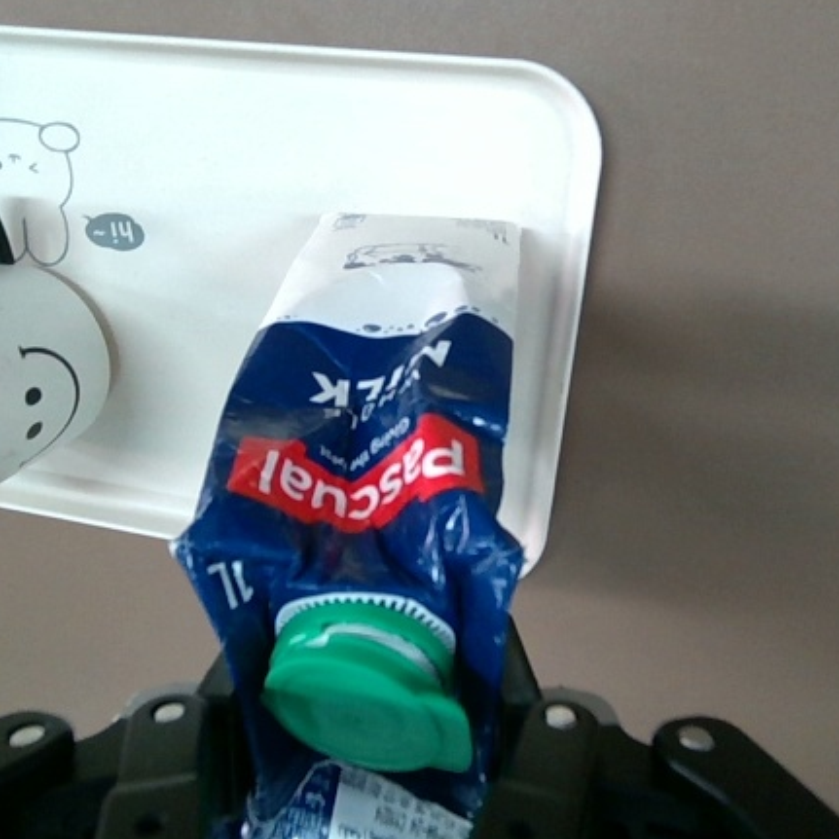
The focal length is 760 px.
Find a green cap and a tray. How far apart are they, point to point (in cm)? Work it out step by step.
Green cap: at (359, 674), depth ≈ 11.8 cm
Tray: at (168, 164), depth ≈ 31.5 cm
Difference across the image ≈ 16.9 cm
Depth difference = 31.5 − 11.8 = 19.7 cm
Distance = √(difference across the image² + depth difference²) = √(16.9² + 19.7²) = 26.0 cm
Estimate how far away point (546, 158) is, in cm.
28.4
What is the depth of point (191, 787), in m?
0.09
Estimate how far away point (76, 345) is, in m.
0.32
